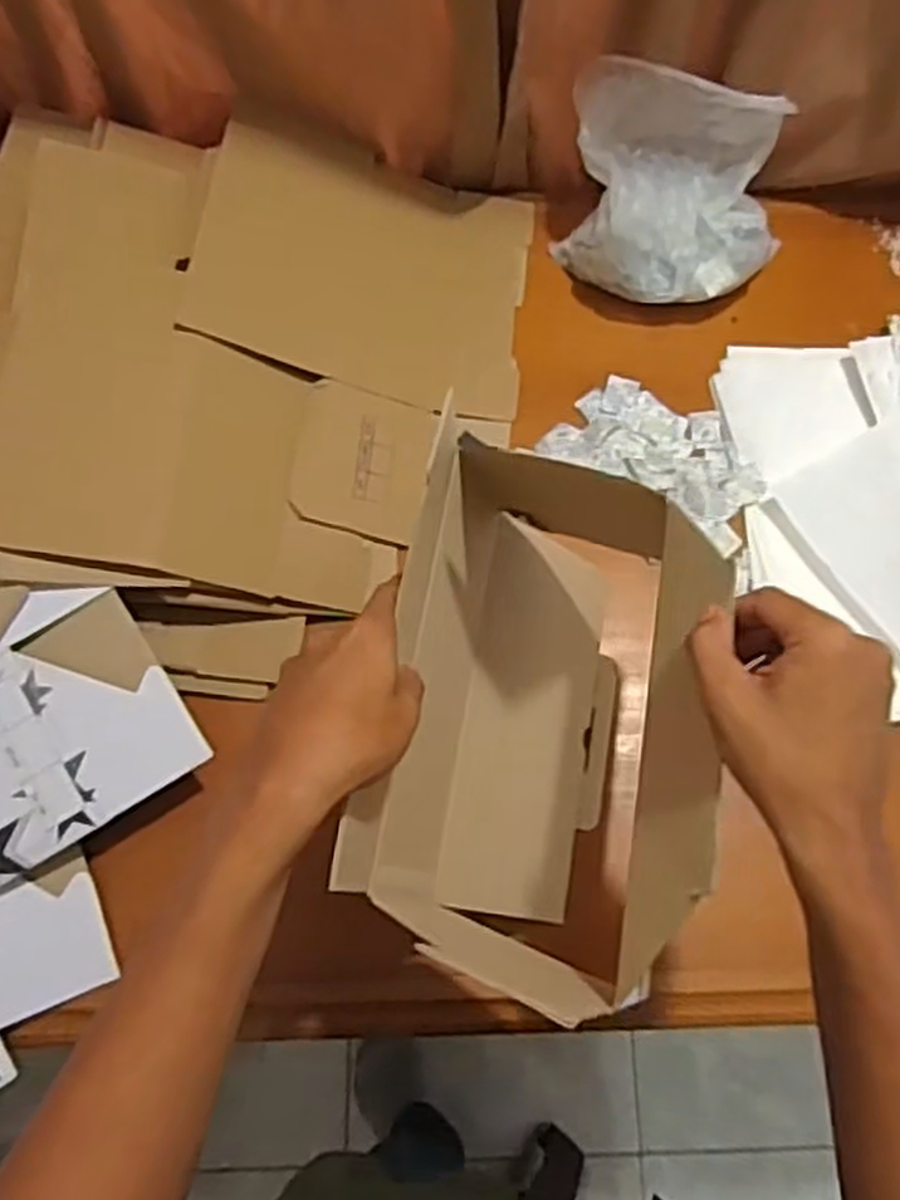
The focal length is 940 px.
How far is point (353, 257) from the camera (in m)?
0.879
